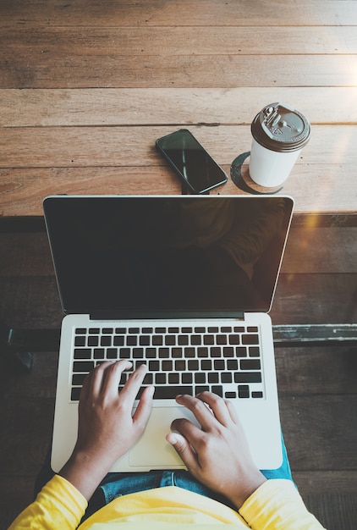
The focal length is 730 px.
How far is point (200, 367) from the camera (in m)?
1.079
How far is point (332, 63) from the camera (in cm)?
120.2
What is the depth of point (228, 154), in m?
1.116
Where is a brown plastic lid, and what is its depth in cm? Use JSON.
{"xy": [281, 128], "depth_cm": 99.5}
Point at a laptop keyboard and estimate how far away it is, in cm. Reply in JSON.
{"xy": [176, 359], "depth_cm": 108.2}
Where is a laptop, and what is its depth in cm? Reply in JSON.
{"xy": [170, 309], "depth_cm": 109.2}
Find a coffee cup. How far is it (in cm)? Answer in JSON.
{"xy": [277, 143], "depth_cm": 98.8}
